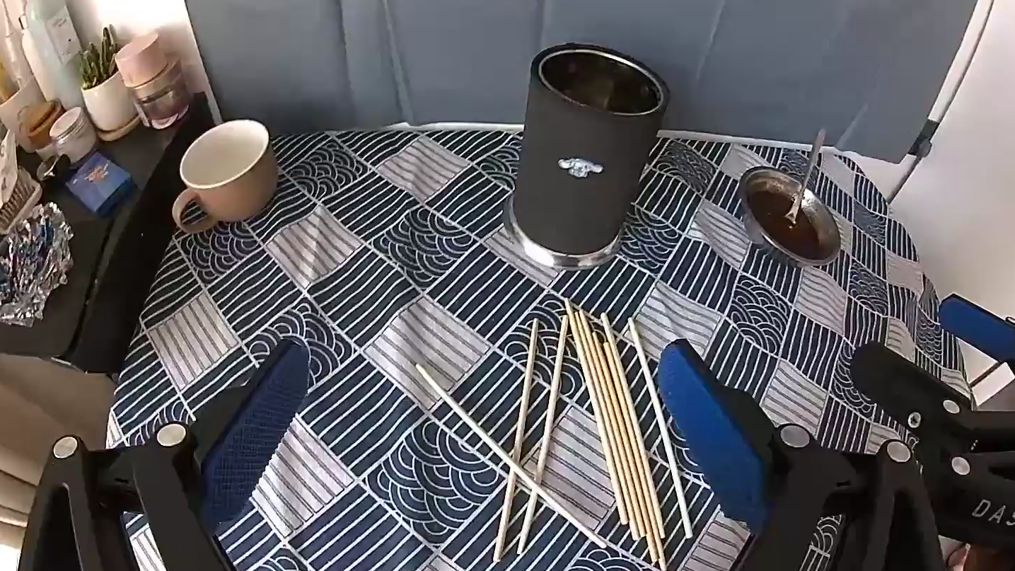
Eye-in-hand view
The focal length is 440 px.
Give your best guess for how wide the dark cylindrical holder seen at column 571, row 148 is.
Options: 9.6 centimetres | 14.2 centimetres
9.6 centimetres
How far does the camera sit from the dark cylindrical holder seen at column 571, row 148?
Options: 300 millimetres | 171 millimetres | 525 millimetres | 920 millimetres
300 millimetres
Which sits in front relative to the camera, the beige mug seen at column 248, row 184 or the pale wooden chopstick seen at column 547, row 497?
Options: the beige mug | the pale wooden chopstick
the pale wooden chopstick
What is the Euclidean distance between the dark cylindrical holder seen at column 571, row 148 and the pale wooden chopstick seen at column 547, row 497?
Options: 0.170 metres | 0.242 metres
0.242 metres
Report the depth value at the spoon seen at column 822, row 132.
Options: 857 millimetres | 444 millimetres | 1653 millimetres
444 millimetres
